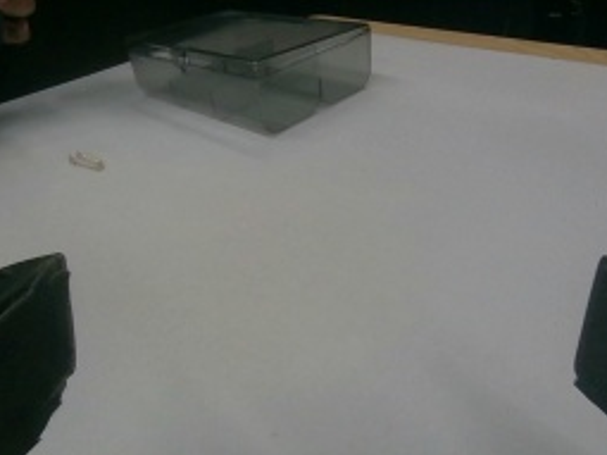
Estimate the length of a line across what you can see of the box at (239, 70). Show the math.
Physical size ≈ 21.1 cm
Edges: (131, 61), (365, 82)
Size in the image = √((365 − 131)² + (82 − 61)²) = 235 px
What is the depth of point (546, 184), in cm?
28.0
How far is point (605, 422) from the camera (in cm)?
16.5
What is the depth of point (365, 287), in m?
0.23
